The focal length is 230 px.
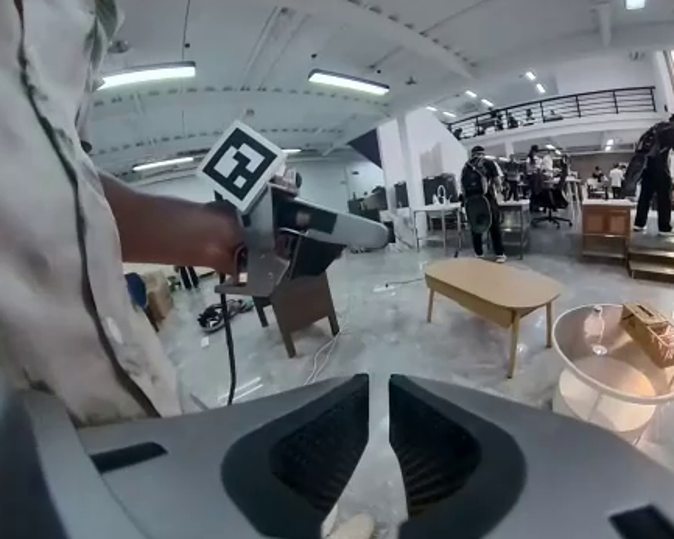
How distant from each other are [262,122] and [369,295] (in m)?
4.118

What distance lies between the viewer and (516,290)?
1102 millimetres

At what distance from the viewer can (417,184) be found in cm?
446.6

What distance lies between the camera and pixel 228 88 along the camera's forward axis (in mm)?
2822

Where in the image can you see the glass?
[596,326]

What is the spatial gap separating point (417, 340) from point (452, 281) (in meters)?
0.565

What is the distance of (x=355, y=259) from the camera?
455.4cm

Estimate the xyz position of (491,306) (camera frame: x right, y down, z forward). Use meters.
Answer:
(0.827, 0.207, 1.099)

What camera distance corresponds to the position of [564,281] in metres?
1.806

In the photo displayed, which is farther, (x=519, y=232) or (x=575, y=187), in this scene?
(x=575, y=187)

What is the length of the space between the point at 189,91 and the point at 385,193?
174.80 inches

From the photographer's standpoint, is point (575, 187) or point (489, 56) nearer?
point (489, 56)

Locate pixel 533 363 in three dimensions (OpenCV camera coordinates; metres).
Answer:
(1.188, 0.607, 1.096)

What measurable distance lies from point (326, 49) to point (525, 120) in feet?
27.168

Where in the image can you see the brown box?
(652, 326)

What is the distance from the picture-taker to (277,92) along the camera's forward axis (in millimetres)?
3240

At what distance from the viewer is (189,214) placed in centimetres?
23.5

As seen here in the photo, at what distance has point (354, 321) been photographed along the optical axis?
225.6 centimetres

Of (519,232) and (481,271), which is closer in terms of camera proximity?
(481,271)
